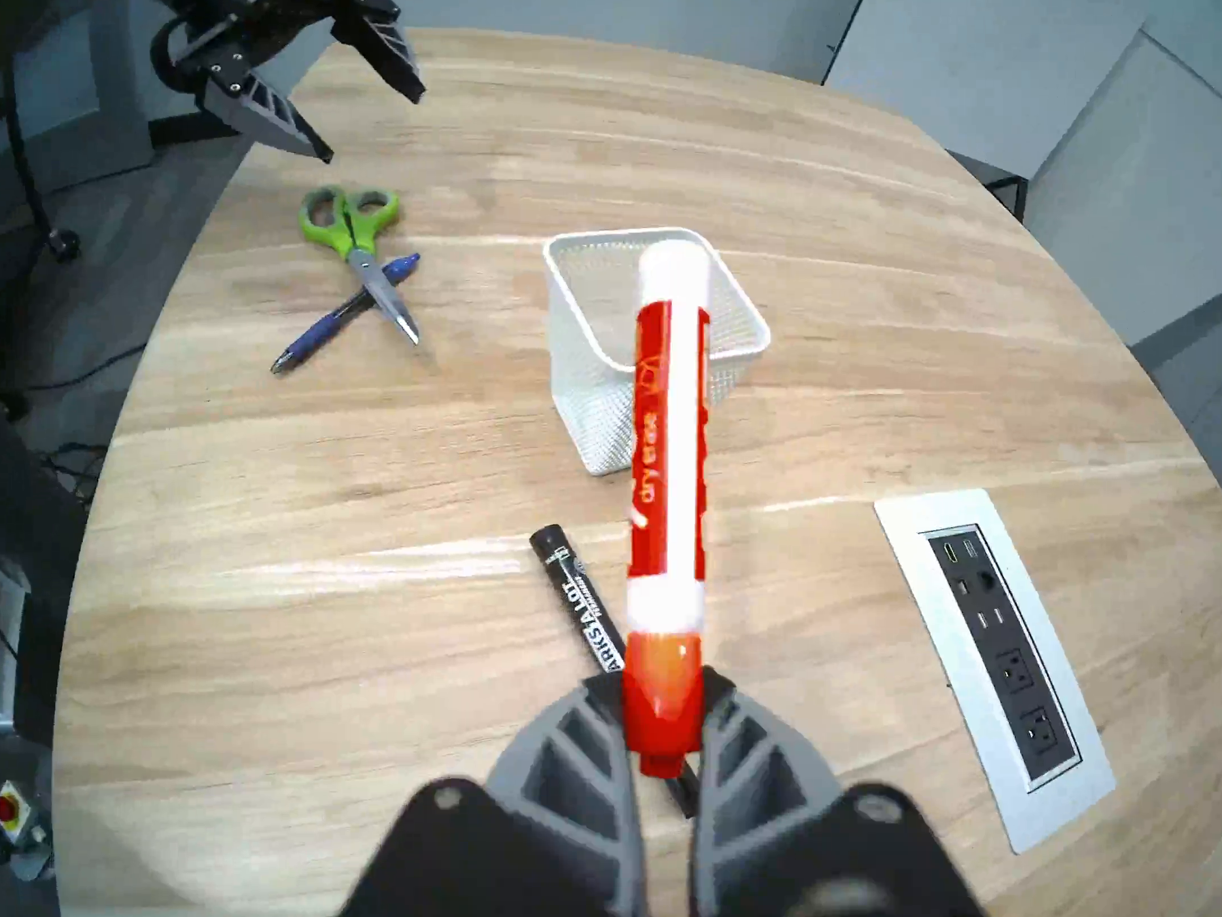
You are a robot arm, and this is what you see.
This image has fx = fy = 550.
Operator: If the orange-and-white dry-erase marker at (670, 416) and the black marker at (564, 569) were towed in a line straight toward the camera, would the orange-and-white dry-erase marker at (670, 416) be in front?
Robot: Yes.
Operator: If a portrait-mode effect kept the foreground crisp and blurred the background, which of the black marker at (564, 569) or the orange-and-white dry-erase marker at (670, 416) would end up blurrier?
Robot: The black marker.
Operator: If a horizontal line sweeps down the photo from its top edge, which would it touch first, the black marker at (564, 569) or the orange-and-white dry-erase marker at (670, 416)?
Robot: The orange-and-white dry-erase marker.
